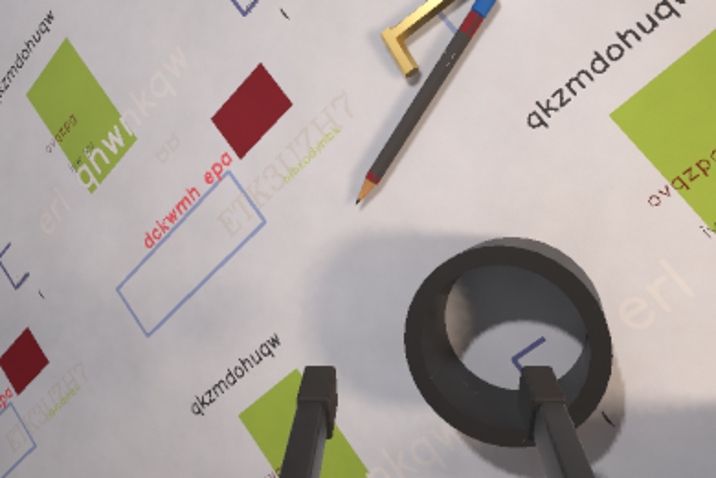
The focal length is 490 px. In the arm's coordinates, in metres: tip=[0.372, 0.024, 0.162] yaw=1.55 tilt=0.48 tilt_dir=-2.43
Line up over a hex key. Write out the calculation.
Hex key: pixel (430, 11)
Spot straight below the gripper: (485, 308)
Gap right in the image ≈ -0.030 m
Gap up in the image ≈ 0.161 m
Image right, in the arm's axes = (cos(yaw), sin(yaw)) = (cos(1.55), sin(1.55)) = (0.021, 1.000)
Image up, in the arm's axes = (-sin(yaw), cos(yaw)) = (-1.000, 0.021)
Move = gap right × image right + gap up × image up = -0.030 × (0.021, 1.000) + 0.161 × (-1.000, 0.021) = (-0.162, -0.027) m
New position = tip + move = (0.372, 0.024) + (-0.162, -0.027) = (0.210, -0.003) m
Distance to move = √((-0.162)² + (-0.027)²) = 0.164 m
Already lined up (within 0.02 m)? 0.164 ≥ 0.02, so no
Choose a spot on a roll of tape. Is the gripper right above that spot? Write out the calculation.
Roll of tape: pixel (478, 396)
Spot straight below the gripper: (485, 308)
Gap right in the image ≈ 0.000 m
Gap up in the image ≈ -0.042 m
Image right, in the arm's axes = (cos(yaw), sin(yaw)) = (cos(1.55), sin(1.55)) = (0.021, 1.000)
Image up, in the arm's axes = (-sin(yaw), cos(yaw)) = (-1.000, 0.021)
Move = gap right × image right + gap up × image up = 0.000 × (0.021, 1.000) + (-0.042) × (-1.000, 0.021) = (0.042, -0.001) m
New position = tip + move = (0.372, 0.024) + (0.042, -0.001) = (0.414, 0.023) m
Distance to move = √(0.042² + (-0.001)²) = 0.042 m
Lined up (within 0.02 m)? 0.042 ≥ 0.02, so no
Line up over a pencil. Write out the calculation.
Pencil: pixel (430, 89)
Spot straight below the gripper: (485, 308)
Gap right in the image ≈ -0.030 m
Gap up in the image ≈ 0.120 m
Image right, in the arm's axes = (cos(yaw), sin(yaw)) = (cos(1.55), sin(1.55)) = (0.021, 1.000)
Image up, in the arm's axes = (-sin(yaw), cos(yaw)) = (-1.000, 0.021)
Move = gap right × image right + gap up × image up = -0.030 × (0.021, 1.000) + 0.120 × (-1.000, 0.021) = (-0.121, -0.027) m
New position = tip + move = (0.372, 0.024) + (-0.121, -0.027) = (0.251, -0.003) m
Distance to move = √((-0.121)² + (-0.027)²) = 0.124 m
Already lined up (within 0.02 m)? 0.124 ≥ 0.02, so no
